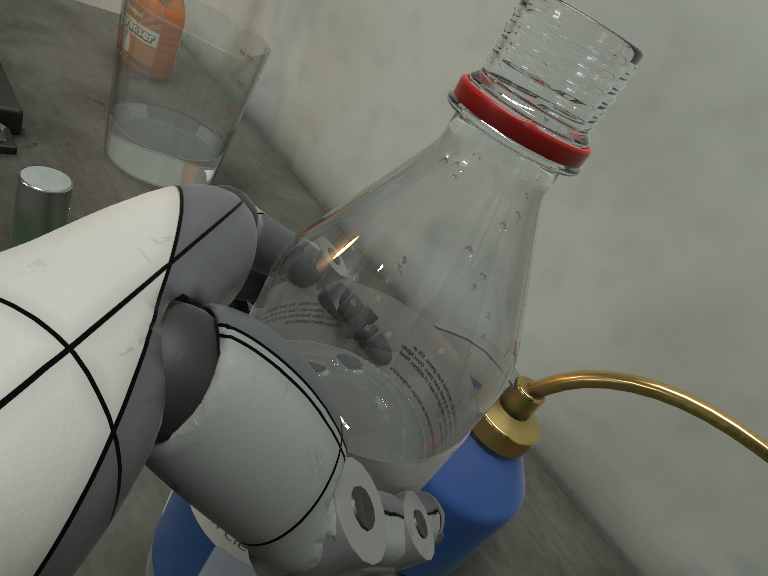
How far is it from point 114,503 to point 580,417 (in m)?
0.407

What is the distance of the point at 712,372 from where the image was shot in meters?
0.349

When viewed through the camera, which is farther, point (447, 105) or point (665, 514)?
point (447, 105)

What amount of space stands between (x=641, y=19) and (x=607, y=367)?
0.838ft

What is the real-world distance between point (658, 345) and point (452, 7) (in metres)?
0.345

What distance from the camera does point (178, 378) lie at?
0.079 metres

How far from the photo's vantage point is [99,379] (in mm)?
64

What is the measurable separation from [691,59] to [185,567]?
40.9cm

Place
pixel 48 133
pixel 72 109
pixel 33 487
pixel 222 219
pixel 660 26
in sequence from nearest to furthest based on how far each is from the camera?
pixel 33 487
pixel 222 219
pixel 660 26
pixel 48 133
pixel 72 109

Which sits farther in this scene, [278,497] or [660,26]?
[660,26]

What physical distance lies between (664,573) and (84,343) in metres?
0.448

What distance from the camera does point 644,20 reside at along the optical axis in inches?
14.30

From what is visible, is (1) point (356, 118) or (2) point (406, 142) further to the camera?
(1) point (356, 118)

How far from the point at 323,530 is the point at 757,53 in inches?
15.13

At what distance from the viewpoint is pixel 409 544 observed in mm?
130

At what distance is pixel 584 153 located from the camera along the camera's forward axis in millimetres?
108

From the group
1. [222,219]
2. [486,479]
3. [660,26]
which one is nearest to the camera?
[222,219]

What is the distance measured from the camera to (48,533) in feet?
0.182

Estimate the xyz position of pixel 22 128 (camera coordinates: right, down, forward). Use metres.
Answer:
(-0.313, -0.138, 0.443)

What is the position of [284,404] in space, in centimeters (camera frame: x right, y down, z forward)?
(-1.7, 2.0, 8.8)

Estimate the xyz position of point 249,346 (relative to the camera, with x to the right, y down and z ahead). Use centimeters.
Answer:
(-2.3, 1.0, 8.7)

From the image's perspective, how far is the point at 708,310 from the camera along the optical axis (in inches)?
13.70

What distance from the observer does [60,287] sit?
0.224 feet
